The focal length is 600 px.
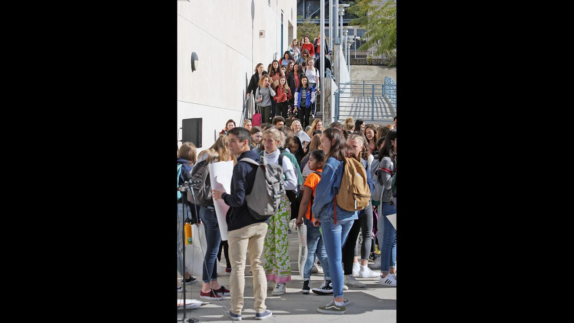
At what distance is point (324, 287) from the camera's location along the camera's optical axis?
7066 millimetres

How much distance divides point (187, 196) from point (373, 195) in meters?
2.25

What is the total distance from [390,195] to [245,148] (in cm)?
208

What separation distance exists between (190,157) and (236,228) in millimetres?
1297

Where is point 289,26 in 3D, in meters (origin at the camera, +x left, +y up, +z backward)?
(-0.12, 7.37, -32.72)

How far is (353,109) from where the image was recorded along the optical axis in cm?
2570

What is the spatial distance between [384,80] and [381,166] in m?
21.0

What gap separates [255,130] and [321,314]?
312 centimetres

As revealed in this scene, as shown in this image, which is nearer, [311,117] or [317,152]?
[317,152]

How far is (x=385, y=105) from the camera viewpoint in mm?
27156

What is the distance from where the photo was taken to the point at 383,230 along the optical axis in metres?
7.38

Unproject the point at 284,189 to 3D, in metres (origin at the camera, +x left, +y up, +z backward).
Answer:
(0.03, -0.30, -6.42)

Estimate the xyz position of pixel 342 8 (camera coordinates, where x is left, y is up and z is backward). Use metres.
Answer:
(-2.55, 7.09, -27.62)

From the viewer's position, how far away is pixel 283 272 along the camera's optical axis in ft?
22.7

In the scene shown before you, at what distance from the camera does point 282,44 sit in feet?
92.2

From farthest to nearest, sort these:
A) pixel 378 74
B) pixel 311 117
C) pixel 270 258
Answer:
pixel 378 74
pixel 311 117
pixel 270 258

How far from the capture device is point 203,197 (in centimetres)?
640

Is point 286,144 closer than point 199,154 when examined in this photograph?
No

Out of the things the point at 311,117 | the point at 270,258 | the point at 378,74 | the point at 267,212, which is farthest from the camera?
the point at 378,74

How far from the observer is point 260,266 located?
6.00m

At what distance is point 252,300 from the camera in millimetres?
6883

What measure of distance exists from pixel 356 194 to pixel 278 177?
83cm

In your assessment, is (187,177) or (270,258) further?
(270,258)
